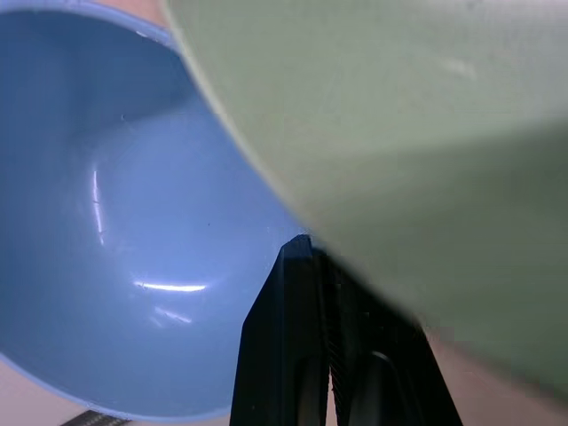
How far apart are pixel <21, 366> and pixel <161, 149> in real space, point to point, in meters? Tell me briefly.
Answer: The estimated distance from pixel <161, 149> to pixel <21, 366> is 0.089 m.
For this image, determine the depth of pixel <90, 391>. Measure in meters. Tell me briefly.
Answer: From where the picture was taken, pixel <90, 391> is about 0.123 m away.
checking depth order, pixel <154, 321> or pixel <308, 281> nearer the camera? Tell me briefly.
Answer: Out of pixel <154, 321> and pixel <308, 281>, closest to the camera is pixel <308, 281>.
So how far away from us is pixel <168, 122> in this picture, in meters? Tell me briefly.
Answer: Pixel <168, 122> has a depth from the camera of 0.118 m.
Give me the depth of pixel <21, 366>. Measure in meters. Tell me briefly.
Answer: The distance between the lens and pixel <21, 366> is 0.119 m.
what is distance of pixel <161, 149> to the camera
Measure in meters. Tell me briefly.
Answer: Looking through the camera, pixel <161, 149> is about 0.124 m away.
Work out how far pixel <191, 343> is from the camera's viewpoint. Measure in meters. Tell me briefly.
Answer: Pixel <191, 343> appears at a camera distance of 0.132 m.
